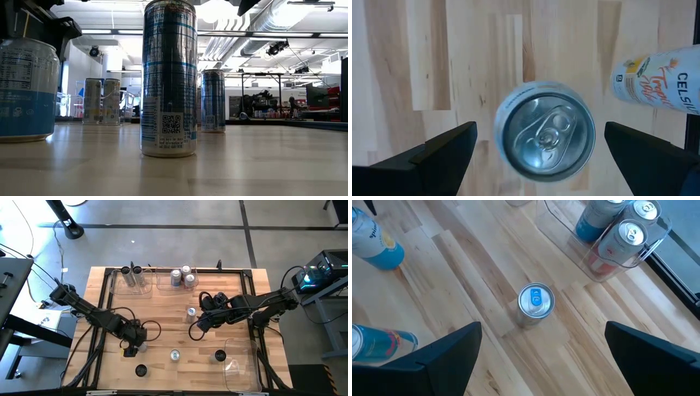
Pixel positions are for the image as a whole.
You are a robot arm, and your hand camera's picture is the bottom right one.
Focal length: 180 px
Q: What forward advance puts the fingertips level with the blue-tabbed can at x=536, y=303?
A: around 132 millimetres
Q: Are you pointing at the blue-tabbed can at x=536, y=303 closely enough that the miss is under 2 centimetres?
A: no
